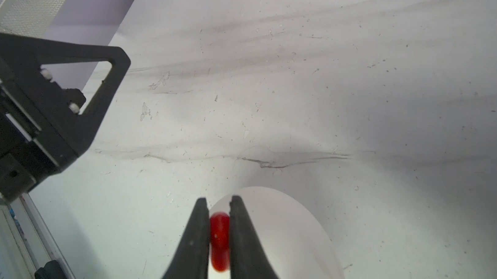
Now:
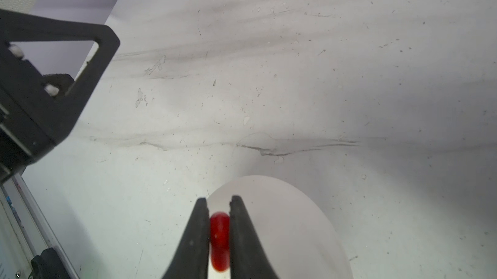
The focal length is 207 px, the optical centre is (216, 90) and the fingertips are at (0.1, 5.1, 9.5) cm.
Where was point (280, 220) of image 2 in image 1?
[278, 228]
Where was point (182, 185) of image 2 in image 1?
[185, 197]
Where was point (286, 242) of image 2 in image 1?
[284, 248]
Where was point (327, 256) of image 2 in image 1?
[320, 261]
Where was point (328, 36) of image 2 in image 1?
[321, 56]
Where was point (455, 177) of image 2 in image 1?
[439, 188]
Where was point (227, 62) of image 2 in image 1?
[228, 79]
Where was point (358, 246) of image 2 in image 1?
[352, 254]
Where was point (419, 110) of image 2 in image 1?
[405, 126]
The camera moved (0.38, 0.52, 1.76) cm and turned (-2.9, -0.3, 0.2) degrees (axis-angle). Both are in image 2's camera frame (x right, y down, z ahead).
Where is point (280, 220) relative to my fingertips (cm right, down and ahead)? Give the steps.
Same point in image 1: (278, 228)
Lens distortion: small
Without the rotation = (278, 228) rotated by (2.9, 0.3, -0.2) degrees = (278, 213)
Shift in y = 213 − 220 = -7 px, too small to triangulate
Depth ≈ 12.5 cm
Right of the camera ≈ 3.9 cm
Down from the camera ≈ 7.4 cm
From the fingertips = (right, down, depth) − fingertips = (3.9, 7.4, 12.5) − (0.1, 5.1, 9.5) = (3.8, 2.3, 3.0) cm
Between the fingers? no
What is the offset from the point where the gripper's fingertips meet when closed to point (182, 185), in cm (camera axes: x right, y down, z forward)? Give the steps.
Same point in image 1: (185, 197)
Lens distortion: small
Without the rotation = (185, 197) rotated by (2.9, 0.3, -0.2) degrees = (187, 184)
Shift in x = 187 − 182 = 5 px, too small to triangulate
Depth ≈ 26.2 cm
Right of the camera ≈ -4.3 cm
Down from the camera ≈ 11.3 cm
From the fingertips = (right, down, depth) − fingertips = (-4.3, 11.3, 26.2) − (0.1, 5.1, 9.5) = (-4.4, 6.2, 16.7) cm
Between the fingers? no
